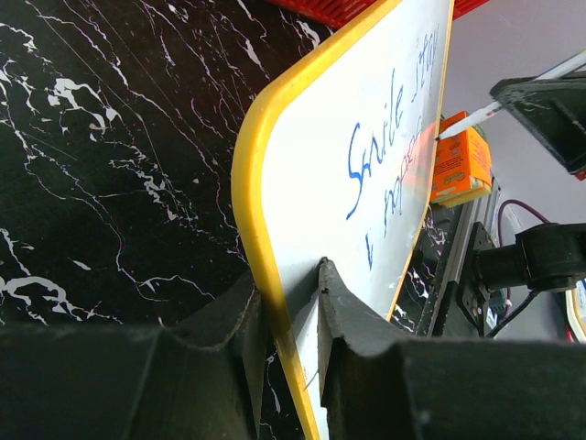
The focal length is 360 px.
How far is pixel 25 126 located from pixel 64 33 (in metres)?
0.079

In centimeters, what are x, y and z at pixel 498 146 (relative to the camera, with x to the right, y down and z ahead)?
(41.7, -15.7, 72.2)

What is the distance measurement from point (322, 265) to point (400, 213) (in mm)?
174

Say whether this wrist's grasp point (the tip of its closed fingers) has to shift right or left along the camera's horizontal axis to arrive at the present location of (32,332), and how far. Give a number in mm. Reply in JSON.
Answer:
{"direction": "left", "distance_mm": 24}

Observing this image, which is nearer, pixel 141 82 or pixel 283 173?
pixel 283 173

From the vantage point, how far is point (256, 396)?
0.099 meters

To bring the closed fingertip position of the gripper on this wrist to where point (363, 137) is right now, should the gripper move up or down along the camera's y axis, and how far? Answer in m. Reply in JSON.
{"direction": "up", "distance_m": 0.058}

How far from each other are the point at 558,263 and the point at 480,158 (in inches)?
6.93

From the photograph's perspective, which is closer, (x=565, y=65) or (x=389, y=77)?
(x=389, y=77)

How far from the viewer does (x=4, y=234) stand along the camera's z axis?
189 millimetres

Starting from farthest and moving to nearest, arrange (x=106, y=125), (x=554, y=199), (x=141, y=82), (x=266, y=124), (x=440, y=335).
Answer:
(x=554, y=199) > (x=440, y=335) > (x=141, y=82) > (x=106, y=125) > (x=266, y=124)

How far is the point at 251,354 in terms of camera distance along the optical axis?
0.085m

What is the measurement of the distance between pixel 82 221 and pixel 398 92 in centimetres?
20.4

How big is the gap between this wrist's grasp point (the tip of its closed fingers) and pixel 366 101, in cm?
8.1

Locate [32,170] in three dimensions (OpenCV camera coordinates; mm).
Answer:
(-153, -31, 206)

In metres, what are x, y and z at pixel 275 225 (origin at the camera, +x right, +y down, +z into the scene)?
(-0.005, 0.001, 0.100)

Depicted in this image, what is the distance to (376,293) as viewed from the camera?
0.263 meters

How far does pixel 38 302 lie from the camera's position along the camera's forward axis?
190mm

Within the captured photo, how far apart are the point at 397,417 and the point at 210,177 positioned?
0.883 feet

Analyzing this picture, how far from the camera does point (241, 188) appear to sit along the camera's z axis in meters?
0.086

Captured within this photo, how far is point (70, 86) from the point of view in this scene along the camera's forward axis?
0.767 feet

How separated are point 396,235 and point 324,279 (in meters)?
0.188

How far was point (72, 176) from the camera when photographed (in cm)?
21.9

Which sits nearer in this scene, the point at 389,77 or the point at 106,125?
the point at 389,77

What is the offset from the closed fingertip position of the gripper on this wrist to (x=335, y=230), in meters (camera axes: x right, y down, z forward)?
(0.019, -0.016, 0.003)

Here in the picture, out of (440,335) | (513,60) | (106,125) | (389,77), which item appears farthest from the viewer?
(513,60)

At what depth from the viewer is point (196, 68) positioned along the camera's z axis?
1.018 feet
